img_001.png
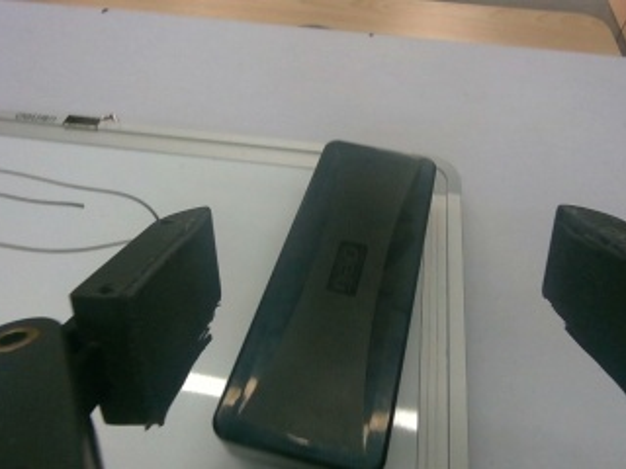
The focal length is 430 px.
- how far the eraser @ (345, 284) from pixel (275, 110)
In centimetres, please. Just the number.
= 15.1
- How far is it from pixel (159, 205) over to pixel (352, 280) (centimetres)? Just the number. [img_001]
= 11.1
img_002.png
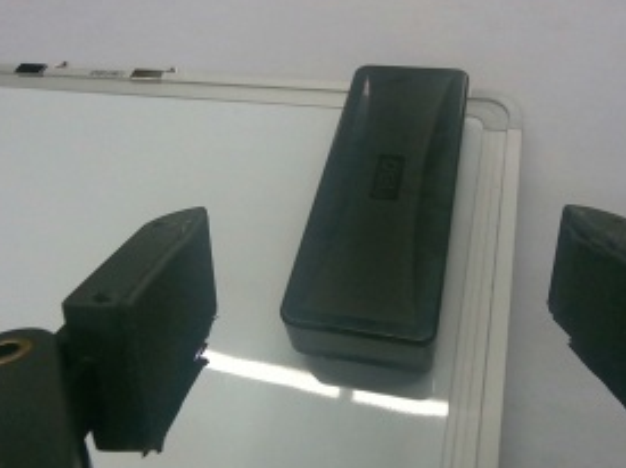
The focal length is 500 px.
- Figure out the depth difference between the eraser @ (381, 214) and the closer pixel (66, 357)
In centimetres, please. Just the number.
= 10.0
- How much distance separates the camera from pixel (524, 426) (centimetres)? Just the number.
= 15.8
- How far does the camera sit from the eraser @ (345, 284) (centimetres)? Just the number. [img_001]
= 14.5
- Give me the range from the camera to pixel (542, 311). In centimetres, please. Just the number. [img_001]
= 17.4
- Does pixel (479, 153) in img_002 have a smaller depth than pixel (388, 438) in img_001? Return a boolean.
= false
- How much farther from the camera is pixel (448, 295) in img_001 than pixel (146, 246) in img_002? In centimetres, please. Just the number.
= 8.6
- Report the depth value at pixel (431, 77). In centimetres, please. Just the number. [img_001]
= 27.6
